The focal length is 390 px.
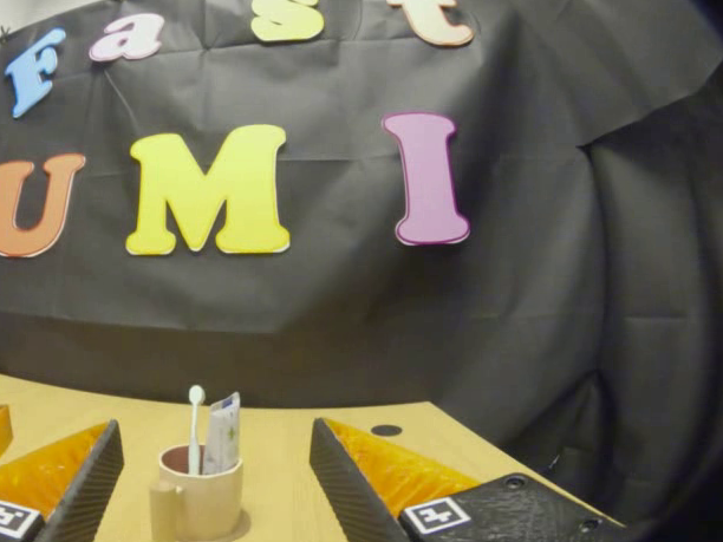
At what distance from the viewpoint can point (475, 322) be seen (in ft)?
2.49

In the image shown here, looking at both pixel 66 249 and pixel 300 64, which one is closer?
pixel 66 249

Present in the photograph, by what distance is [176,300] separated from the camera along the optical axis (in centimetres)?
70.3

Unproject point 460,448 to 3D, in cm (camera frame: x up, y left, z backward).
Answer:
(-30.8, -18.3, -53.1)

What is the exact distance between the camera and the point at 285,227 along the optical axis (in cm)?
75.1

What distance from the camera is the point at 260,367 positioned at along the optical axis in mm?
723

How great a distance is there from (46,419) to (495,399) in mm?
879

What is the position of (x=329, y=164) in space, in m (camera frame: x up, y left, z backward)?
(0.253, 0.059, -0.773)

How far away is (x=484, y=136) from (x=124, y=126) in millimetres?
872

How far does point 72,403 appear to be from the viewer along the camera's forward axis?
547 millimetres

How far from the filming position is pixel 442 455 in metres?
0.51

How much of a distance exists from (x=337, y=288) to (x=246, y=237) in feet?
0.72

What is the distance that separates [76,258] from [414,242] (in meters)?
0.75

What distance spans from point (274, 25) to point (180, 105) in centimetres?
39.6

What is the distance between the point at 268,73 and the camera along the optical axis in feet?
2.67

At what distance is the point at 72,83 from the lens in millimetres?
739

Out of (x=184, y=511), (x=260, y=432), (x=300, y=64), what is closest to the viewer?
(x=184, y=511)

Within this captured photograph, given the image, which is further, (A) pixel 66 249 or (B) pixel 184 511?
(A) pixel 66 249

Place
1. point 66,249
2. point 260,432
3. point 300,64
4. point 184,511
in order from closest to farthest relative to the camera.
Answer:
1. point 184,511
2. point 260,432
3. point 66,249
4. point 300,64

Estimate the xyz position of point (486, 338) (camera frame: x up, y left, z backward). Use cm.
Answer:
(-15.5, -27.2, -75.8)

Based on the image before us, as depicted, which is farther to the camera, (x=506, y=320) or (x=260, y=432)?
(x=506, y=320)

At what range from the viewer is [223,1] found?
820 millimetres

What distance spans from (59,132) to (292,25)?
2.460 feet
